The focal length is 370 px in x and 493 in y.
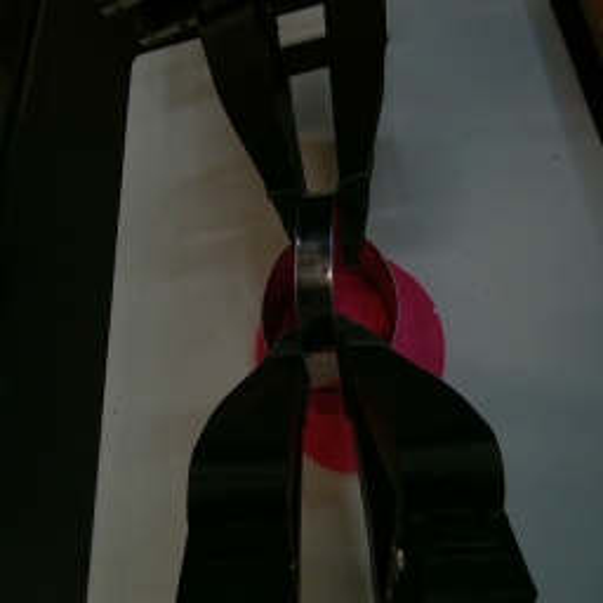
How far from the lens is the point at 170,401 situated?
19.6cm

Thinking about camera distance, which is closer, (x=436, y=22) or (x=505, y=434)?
(x=505, y=434)

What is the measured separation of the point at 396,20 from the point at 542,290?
152 millimetres

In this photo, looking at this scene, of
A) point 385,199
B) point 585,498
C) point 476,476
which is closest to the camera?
point 476,476

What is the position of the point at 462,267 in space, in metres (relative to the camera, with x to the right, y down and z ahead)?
(0.081, -0.013, 0.184)

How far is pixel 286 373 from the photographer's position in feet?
0.340

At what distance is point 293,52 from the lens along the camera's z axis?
24.2 centimetres

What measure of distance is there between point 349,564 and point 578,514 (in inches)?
3.74

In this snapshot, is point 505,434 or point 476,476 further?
point 505,434

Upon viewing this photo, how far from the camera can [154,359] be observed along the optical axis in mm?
204

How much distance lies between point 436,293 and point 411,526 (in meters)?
0.128

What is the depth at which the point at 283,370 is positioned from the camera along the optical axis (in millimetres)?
105

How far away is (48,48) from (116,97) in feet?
0.264

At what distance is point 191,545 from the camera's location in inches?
2.72

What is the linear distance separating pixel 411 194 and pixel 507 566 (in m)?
0.159

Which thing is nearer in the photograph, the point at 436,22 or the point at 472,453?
the point at 472,453

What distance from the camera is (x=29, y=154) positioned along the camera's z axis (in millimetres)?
260

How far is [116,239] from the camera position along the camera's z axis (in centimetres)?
23.0

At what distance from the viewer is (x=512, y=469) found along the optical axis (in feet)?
0.514

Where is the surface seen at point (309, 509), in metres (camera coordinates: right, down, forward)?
(0.004, 0.072, 0.169)

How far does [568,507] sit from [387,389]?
4.58 inches

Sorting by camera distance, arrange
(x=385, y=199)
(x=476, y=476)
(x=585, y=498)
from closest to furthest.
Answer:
1. (x=476, y=476)
2. (x=585, y=498)
3. (x=385, y=199)

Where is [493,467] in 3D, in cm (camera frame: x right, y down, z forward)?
(3.7, 2.4, 7.1)
